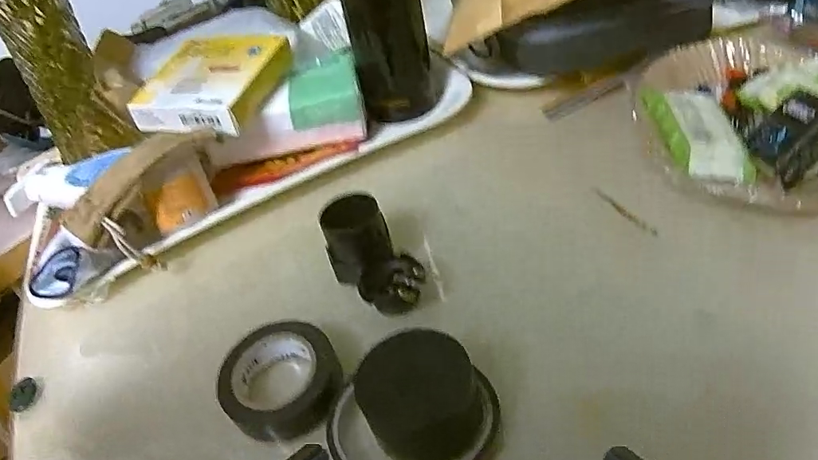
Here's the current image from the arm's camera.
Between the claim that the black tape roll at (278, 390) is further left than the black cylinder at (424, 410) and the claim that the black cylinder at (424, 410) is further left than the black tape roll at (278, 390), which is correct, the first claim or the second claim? The first claim.
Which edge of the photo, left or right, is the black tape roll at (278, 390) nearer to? Left.
